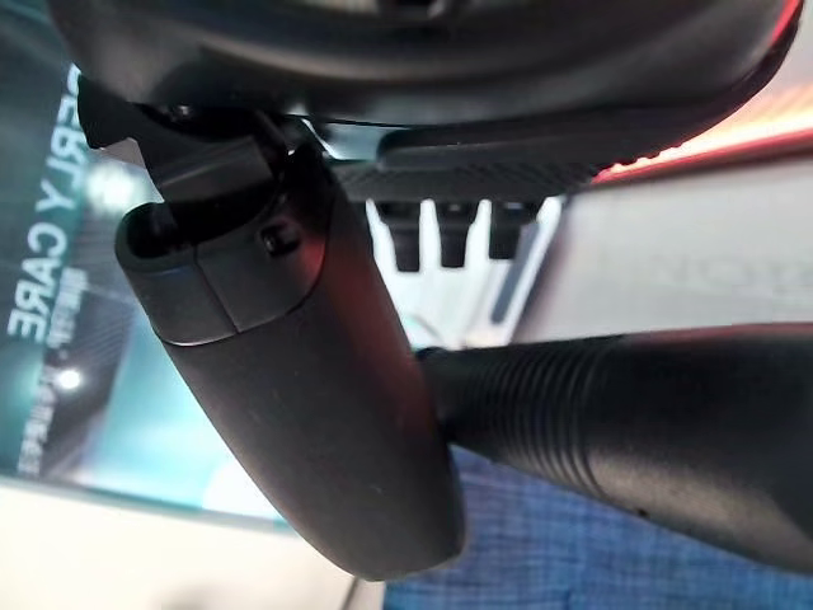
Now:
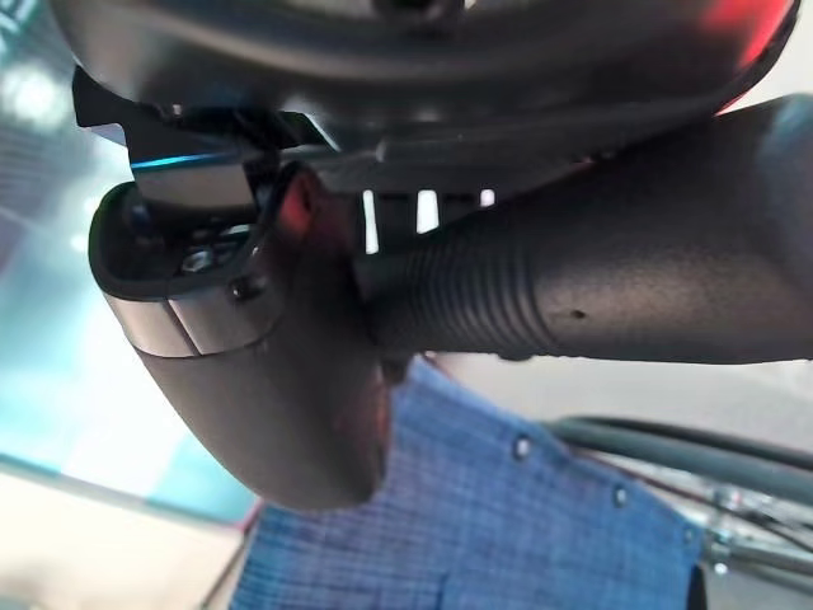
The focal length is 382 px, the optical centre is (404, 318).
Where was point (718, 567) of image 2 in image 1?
out of view
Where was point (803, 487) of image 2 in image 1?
out of view
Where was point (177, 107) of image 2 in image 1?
on the gripper
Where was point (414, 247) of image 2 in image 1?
[484, 437]
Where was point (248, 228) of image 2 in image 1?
on the gripper
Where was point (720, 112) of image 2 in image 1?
on the gripper
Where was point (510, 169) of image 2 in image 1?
on the gripper
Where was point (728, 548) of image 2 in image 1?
out of view
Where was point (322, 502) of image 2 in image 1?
on the gripper
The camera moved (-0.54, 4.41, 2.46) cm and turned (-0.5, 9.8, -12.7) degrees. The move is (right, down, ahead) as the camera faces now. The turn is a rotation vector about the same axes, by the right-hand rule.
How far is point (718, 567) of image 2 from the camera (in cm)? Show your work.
Match in image 1: out of view, so can't triangulate
Estimated depth ~ 35.4 cm
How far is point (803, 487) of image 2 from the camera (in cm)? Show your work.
Match in image 1: out of view, so can't triangulate
Estimated depth ~ 24.4 cm
